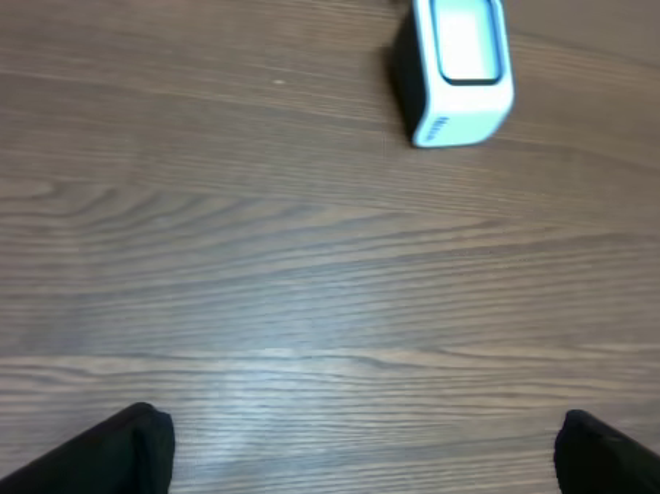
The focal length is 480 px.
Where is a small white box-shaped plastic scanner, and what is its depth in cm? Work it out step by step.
Pixel: (450, 57)
Opposite edges: (392, 73), (512, 73)
Size in pixels = 512 - 392 = 120 px
Physical size: about 11.0 cm
Depth = focal length * physical size / size in pixels = 480 * 11.0 / 120 = 44.0 cm
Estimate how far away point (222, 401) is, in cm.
32.0
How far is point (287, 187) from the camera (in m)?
0.391
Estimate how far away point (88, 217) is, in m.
0.332
